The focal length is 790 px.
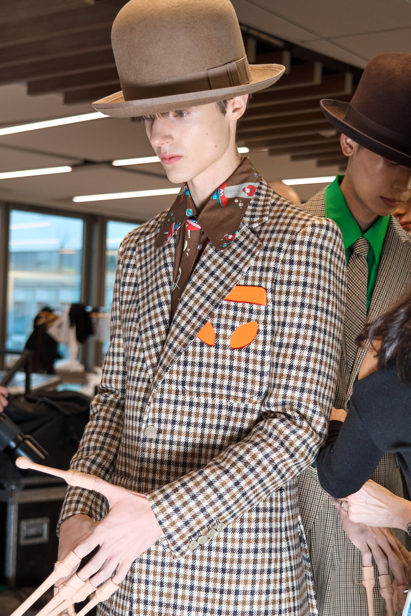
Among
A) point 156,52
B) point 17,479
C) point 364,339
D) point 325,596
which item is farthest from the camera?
point 17,479

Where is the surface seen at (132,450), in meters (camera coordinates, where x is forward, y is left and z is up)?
(1.33, 0.12, -0.24)

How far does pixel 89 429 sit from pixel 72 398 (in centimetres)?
322

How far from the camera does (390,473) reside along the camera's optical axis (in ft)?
5.24

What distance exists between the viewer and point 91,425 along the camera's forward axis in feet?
4.70

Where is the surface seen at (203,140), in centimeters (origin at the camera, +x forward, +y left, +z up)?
(130, 0, 27)

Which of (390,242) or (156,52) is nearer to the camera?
(156,52)

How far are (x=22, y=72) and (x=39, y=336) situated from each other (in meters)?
2.29

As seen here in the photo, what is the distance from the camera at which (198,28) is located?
1.25 m

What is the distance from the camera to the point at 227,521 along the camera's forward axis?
1162 millimetres

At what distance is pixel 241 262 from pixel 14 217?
10717 millimetres

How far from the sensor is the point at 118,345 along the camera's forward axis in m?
1.43

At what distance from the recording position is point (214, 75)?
4.16 feet

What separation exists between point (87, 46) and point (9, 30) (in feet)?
1.37

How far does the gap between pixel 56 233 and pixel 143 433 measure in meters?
11.1

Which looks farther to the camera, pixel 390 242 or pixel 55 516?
pixel 55 516

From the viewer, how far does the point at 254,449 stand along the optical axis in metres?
1.16

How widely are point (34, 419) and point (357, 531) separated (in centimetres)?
311

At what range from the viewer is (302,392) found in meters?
1.20

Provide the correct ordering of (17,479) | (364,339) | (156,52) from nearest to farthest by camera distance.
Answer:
1. (364,339)
2. (156,52)
3. (17,479)

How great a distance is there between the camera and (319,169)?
8242mm

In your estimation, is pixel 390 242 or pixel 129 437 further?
pixel 390 242

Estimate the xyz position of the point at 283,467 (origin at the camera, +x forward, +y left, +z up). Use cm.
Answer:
(118, -12, -24)
